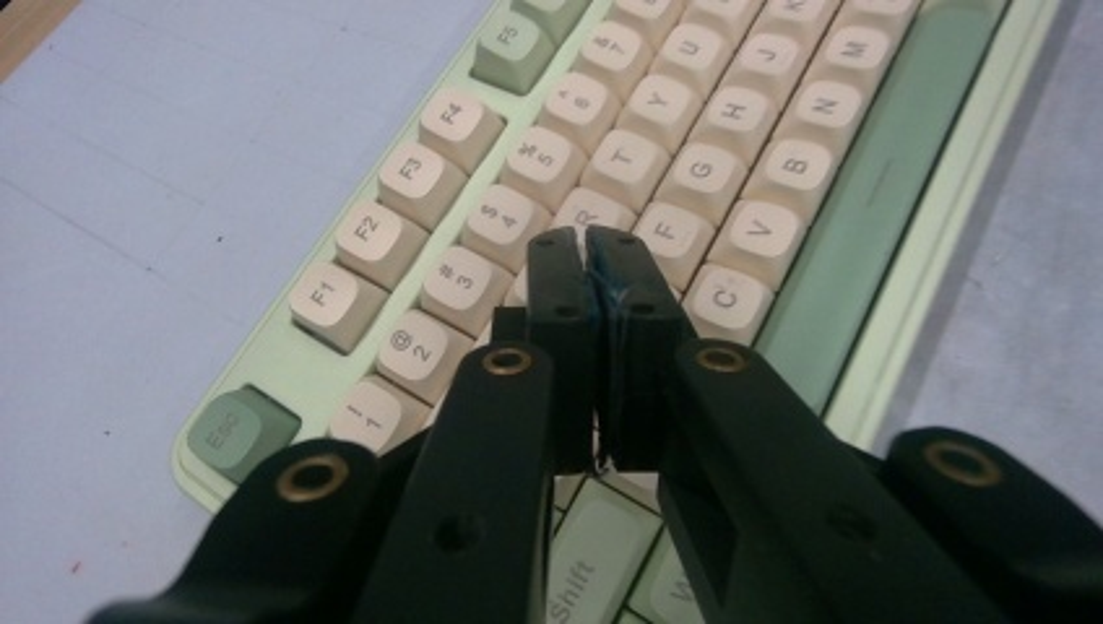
- the key at (x=334, y=300) width (real) (cm): 1.9
- distance the key at (x=334, y=300) to the green space bar at (x=828, y=292) (cm): 11.2
- distance camera to the key at (x=334, y=300) (cm): 13.4
